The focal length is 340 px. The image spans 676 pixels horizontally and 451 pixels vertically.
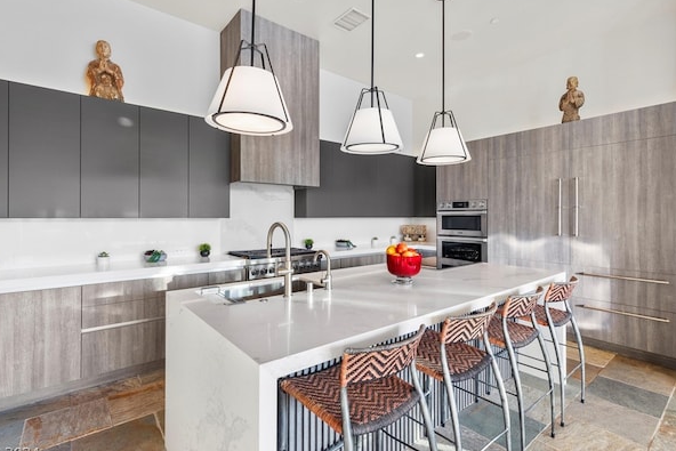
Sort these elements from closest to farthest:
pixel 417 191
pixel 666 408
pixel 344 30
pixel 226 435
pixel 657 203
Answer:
pixel 226 435 < pixel 666 408 < pixel 657 203 < pixel 344 30 < pixel 417 191

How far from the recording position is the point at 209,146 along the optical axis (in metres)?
3.34

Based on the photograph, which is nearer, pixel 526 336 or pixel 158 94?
pixel 526 336

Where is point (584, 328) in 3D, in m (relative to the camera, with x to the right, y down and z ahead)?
(2.46, 1.02, 3.46)

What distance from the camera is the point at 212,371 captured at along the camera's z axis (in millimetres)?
1355

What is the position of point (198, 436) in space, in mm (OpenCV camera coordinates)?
(-607, 915, 1494)

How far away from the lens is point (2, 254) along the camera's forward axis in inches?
102

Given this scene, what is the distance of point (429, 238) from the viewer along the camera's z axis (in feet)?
18.3

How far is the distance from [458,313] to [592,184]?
102 inches

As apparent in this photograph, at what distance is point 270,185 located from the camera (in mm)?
4023

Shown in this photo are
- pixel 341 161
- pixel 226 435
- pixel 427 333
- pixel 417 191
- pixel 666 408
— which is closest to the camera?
pixel 226 435

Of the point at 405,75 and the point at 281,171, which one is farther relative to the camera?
the point at 405,75

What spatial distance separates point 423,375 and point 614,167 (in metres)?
2.77

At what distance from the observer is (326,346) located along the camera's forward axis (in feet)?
3.95

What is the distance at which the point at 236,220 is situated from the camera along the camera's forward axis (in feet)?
12.5

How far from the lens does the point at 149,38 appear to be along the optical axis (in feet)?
10.6

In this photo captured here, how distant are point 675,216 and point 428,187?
2945mm

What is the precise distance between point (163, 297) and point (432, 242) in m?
3.95

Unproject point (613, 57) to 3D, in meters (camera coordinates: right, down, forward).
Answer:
(2.96, -1.80, 3.68)

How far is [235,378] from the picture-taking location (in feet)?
3.98

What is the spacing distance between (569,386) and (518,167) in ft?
7.30

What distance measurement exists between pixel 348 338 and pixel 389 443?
3.41 feet

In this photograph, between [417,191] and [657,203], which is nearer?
[657,203]
